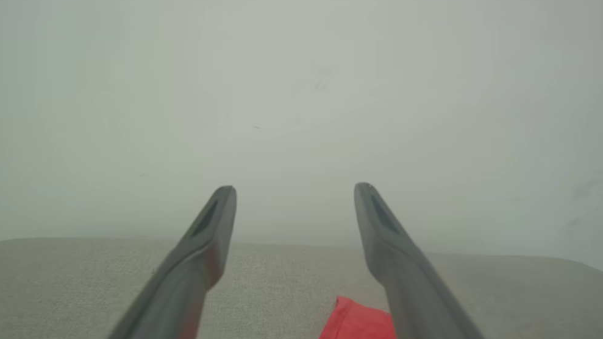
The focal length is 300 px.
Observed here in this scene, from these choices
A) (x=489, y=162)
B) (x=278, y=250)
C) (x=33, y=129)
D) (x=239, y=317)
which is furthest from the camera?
(x=489, y=162)

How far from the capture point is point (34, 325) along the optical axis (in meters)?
0.273

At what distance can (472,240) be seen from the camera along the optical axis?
2.327 feet

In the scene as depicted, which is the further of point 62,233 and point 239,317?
point 62,233

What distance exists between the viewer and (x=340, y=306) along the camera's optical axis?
33.5cm

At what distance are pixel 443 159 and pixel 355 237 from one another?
255mm

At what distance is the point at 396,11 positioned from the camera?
1.762ft

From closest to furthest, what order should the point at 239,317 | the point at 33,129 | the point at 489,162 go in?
the point at 239,317 < the point at 33,129 < the point at 489,162

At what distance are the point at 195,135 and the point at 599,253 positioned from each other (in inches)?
44.04

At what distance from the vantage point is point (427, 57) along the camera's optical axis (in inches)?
22.37

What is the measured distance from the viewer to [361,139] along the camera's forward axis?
597 mm

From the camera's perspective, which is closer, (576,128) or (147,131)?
(147,131)

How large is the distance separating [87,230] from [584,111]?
3.629ft

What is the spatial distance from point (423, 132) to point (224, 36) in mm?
421

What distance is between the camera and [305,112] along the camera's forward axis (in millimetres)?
568

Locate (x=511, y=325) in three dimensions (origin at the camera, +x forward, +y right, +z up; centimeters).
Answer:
(34.2, 25.0, -18.7)

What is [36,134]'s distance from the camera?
52.3 centimetres

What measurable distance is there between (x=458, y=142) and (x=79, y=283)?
679mm

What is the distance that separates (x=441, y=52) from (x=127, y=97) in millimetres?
579

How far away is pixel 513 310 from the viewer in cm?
36.8

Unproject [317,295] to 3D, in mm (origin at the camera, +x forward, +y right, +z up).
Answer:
(358, 19, -151)

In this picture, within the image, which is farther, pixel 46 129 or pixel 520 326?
pixel 46 129

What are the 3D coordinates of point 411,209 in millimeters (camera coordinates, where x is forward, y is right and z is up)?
(660, 245, -89)
